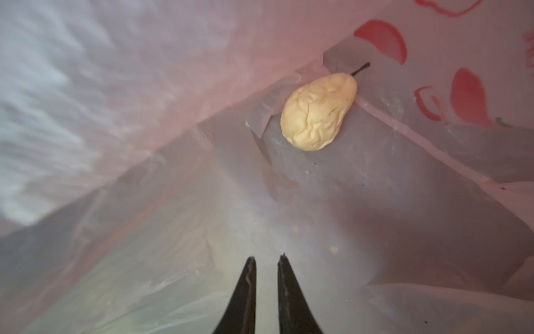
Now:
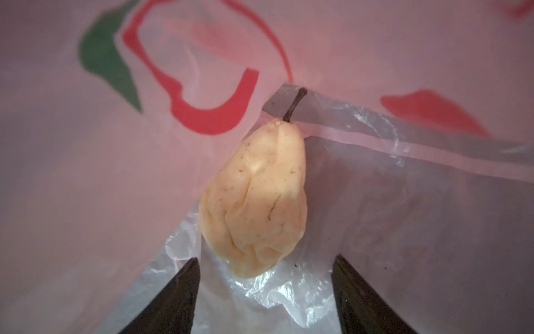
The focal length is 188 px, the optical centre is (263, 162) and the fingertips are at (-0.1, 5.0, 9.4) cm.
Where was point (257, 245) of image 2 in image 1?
[316, 126]
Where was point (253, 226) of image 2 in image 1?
[321, 114]
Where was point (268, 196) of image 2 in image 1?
[333, 103]
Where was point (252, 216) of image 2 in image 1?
[322, 109]
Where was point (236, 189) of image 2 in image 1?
[318, 94]
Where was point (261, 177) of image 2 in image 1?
[332, 94]
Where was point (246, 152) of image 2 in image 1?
[327, 81]
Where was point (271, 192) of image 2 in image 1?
[334, 102]
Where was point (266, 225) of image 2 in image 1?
[327, 117]
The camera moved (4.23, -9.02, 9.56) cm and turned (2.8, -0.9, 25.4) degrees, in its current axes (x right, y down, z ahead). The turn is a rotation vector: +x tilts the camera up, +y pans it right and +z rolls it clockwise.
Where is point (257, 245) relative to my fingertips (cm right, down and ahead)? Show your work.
In image 1: (316, 126)
Lens distortion: small
Without the rotation = (316, 126) rotated by (-2.8, 0.9, -25.4) degrees = (300, 115)
Shift in y = 115 - 245 = -130 px
Pixels from centre = 115 - 162 = -47 px
Depth = (focal length * move down - pixels from centre * move ahead) / shift = (188 * (-9.02) - (-47) * 9.56) / (-130) = (-1695.76 - (-449.32)) / (-130) = -1246.44 / (-130) = 9.6 cm
Right of the camera: about -0.3 cm
Down from the camera: about 4.0 cm
From the fingertips = (right, down, depth) - fingertips = (-0.3, 4.0, 9.6) - (-0.1, 5.0, 9.4) = (-0.2, -1.0, 0.2) cm
Between the fingers? maybe
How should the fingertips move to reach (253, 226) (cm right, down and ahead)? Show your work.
In image 1: (321, 114)
Lens distortion: small
Without the rotation = (321, 114) rotated by (-2.8, 0.9, -25.4) degrees = (299, 103)
Shift in y = 103 - 226 = -123 px
Pixels from centre = 103 - 162 = -59 px
Depth = (focal length * move down - pixels from centre * move ahead) / shift = (188 * (-9.02) - (-59) * 9.56) / (-123) = (-1695.76 - (-564.04)) / (-123) = -1131.72 / (-123) = 9.2 cm
Right of the camera: about -0.5 cm
Down from the camera: about 3.0 cm
From the fingertips = (right, down, depth) - fingertips = (-0.5, 3.0, 9.2) - (-0.1, 5.0, 9.4) = (-0.4, -2.0, -0.2) cm
Between the fingers? no
